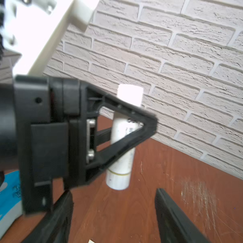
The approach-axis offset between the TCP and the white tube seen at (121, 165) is 3.4 cm.
